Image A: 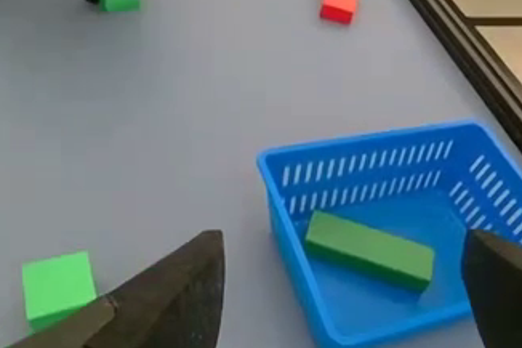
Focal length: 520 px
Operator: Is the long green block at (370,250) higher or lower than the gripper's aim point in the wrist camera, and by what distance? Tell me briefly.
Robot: 9.6 cm down in the wrist view.
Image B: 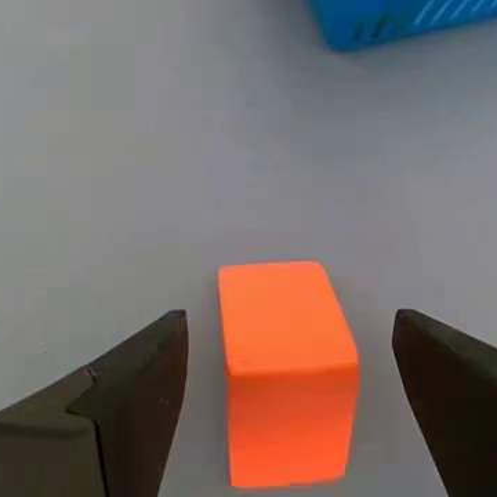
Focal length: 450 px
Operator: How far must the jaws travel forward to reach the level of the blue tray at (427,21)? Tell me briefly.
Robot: Around 5.4 cm forward.
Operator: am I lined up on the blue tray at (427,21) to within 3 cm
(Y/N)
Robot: N
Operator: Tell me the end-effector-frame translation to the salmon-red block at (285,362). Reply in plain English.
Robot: 0.3 cm to the left, 0.1 cm down and 1.4 cm back, gripper frame.
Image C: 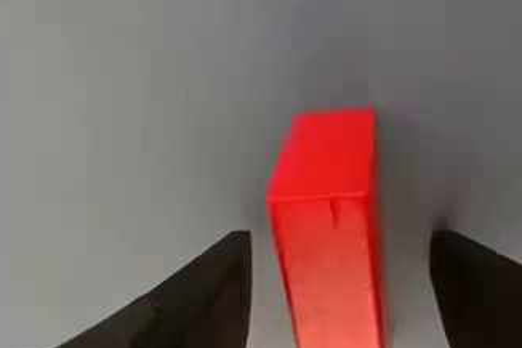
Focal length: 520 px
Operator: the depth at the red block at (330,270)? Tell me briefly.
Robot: Looks like 8.3 cm.
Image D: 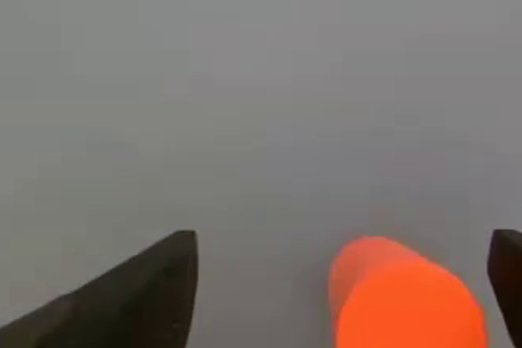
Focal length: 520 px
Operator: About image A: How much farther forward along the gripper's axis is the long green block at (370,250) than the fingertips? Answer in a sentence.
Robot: That'd be 16.3 cm.
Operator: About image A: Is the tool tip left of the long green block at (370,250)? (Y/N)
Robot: Y
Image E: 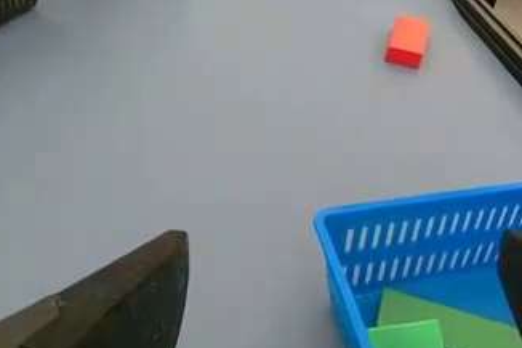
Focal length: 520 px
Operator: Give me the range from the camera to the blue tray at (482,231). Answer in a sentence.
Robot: It's roughly 26.3 cm from the lens.
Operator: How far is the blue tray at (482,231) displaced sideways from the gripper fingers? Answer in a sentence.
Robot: I'd say 8.5 cm to the right.
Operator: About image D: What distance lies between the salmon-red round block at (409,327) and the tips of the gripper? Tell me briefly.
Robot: Around 2.4 cm, I'd say.
